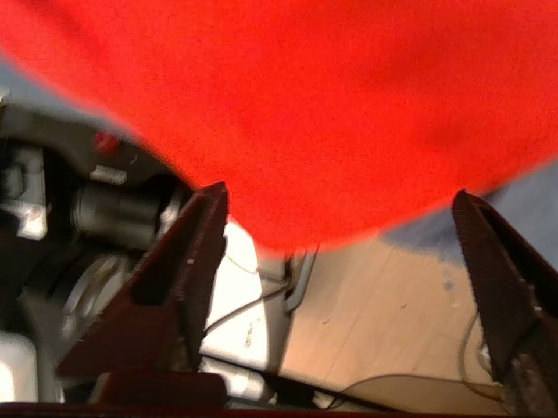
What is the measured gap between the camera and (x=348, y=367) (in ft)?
3.469

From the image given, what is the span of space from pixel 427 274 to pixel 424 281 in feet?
0.073

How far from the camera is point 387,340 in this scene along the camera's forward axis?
992 millimetres

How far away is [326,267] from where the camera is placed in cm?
89.8

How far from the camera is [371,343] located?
1.006m

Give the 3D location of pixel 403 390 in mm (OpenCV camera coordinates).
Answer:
(371, 542, 1078)

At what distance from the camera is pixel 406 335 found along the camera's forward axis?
97.7cm

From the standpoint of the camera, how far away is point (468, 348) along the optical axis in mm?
965

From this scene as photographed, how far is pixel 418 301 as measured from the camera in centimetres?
91.6

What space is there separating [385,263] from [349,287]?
111 mm

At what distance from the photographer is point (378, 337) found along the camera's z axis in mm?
991

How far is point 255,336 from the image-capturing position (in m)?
0.648

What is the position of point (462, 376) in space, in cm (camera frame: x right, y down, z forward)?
(52.8, 48.1, 102.0)

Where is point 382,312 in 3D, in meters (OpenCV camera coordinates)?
(0.270, 0.268, 0.947)
